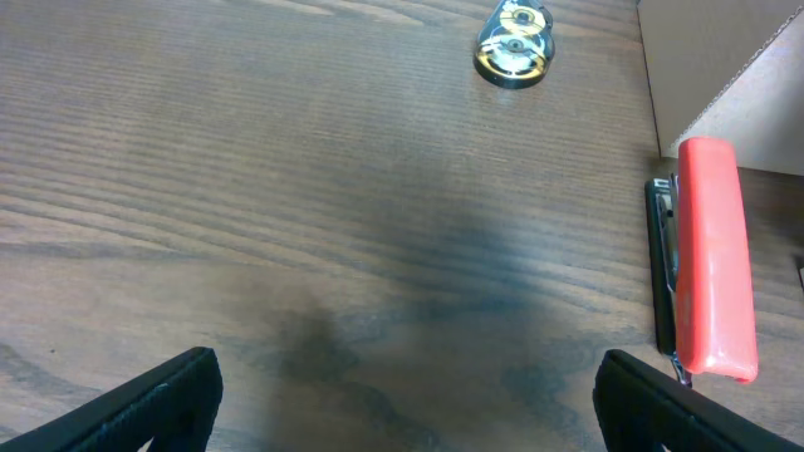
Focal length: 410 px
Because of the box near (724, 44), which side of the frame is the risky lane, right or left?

right

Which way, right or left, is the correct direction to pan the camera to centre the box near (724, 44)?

right

